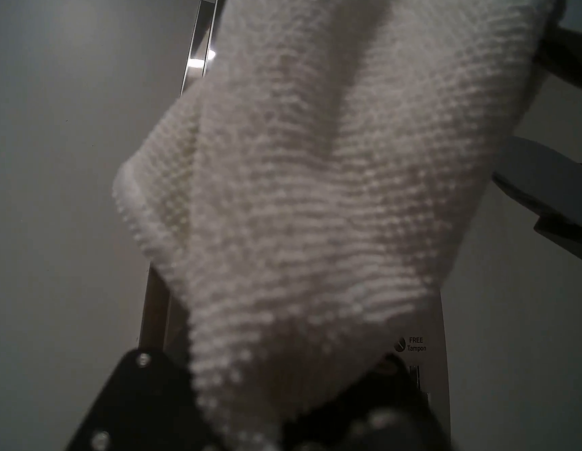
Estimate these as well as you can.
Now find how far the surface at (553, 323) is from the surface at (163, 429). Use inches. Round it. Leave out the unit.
28

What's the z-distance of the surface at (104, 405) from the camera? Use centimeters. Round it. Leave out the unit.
6

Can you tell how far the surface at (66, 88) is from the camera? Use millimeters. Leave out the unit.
325

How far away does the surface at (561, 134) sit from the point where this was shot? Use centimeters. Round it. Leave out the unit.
53

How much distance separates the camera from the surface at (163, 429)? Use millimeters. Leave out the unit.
61

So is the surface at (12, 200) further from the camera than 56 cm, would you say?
no

